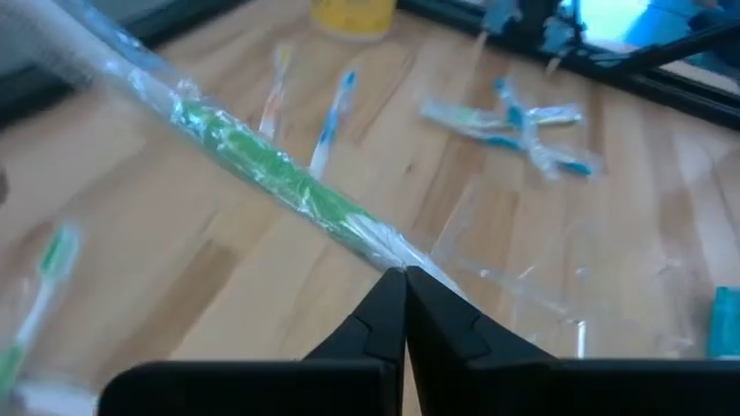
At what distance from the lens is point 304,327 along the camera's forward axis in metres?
0.235

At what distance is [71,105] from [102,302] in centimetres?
20.3

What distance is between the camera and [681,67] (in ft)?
1.894

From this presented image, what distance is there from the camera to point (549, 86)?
49.6cm

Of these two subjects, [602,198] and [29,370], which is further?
[602,198]

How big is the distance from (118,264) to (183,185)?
75 millimetres

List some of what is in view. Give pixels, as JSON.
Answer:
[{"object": "green toothbrush", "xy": [260, 162]}]

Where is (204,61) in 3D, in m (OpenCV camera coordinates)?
(-0.179, -0.159, 0.396)

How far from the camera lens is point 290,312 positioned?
24.0 cm

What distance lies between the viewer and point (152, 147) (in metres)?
0.308

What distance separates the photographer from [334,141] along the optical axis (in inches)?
13.76

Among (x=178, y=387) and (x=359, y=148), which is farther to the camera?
(x=359, y=148)

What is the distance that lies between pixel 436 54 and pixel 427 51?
13 millimetres

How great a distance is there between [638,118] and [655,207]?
6.81 inches

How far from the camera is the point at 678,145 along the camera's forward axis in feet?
1.504

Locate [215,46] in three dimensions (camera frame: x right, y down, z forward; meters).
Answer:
(-0.176, -0.185, 0.417)

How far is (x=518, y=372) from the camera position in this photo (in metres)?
0.042

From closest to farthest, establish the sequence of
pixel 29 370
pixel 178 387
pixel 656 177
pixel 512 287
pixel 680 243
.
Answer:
1. pixel 178 387
2. pixel 29 370
3. pixel 512 287
4. pixel 680 243
5. pixel 656 177
